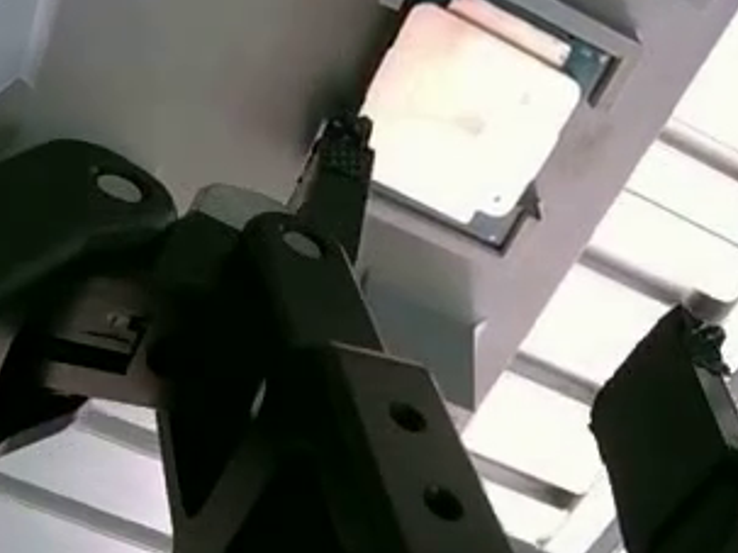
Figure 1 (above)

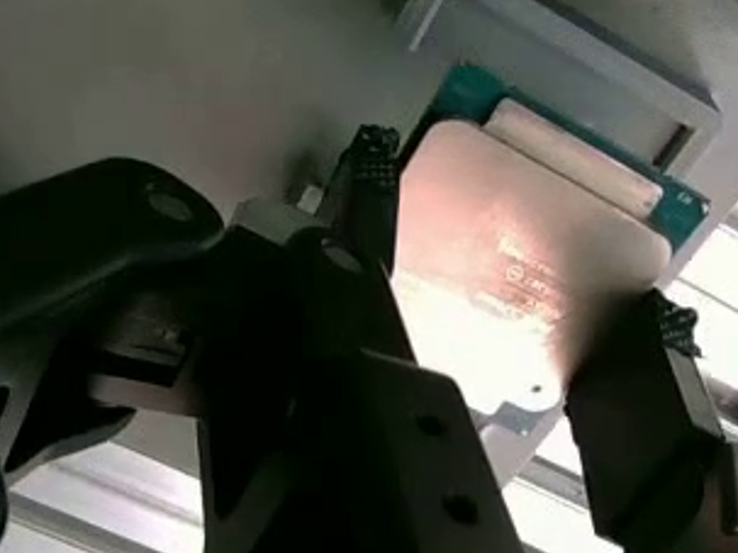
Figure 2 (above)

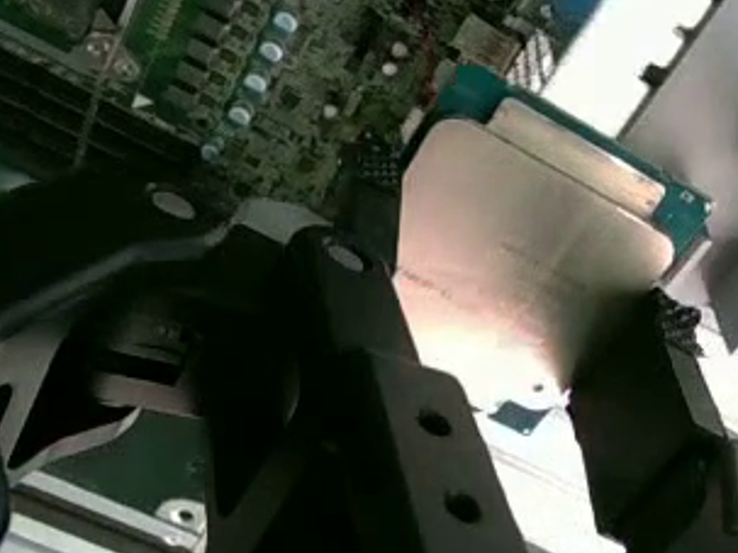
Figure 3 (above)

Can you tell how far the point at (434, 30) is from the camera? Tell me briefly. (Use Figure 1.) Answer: It's roughly 21.2 cm from the lens.
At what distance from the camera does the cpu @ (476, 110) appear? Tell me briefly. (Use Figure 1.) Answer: Looks like 22.0 cm.
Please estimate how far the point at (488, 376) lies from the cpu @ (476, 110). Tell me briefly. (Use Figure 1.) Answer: About 8.6 cm, straight-line.
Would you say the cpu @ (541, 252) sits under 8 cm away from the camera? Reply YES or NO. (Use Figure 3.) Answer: NO
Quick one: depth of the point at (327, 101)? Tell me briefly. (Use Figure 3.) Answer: Looks like 37.3 cm.
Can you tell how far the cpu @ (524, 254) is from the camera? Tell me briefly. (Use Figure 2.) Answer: Its depth is about 14.3 cm.
